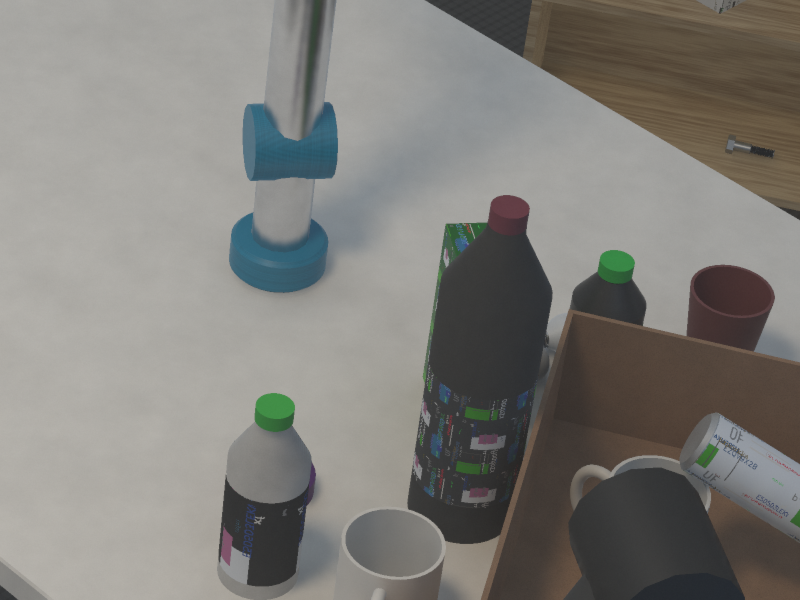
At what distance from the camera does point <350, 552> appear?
About 2.1 m.
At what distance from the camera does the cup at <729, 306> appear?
About 2.4 m.
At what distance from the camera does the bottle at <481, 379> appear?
About 2.1 m.
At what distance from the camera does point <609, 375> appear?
About 2.3 m.
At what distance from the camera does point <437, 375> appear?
About 2.1 m.
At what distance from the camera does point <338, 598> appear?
About 2.1 m.
